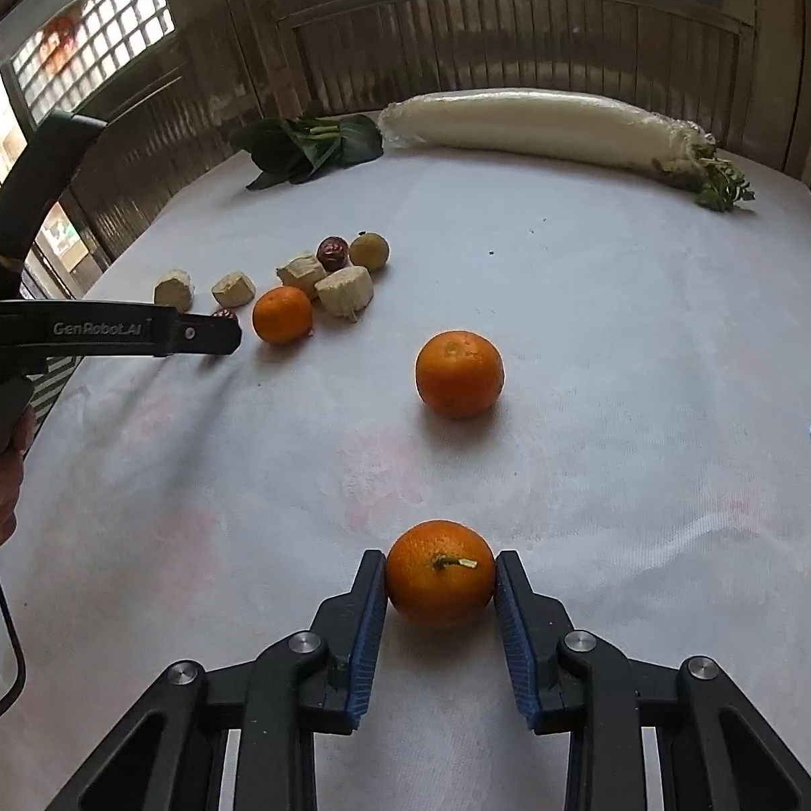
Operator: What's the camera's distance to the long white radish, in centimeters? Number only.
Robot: 26
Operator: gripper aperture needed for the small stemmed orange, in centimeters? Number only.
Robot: 3
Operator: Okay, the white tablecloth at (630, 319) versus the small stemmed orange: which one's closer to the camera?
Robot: small stemmed orange
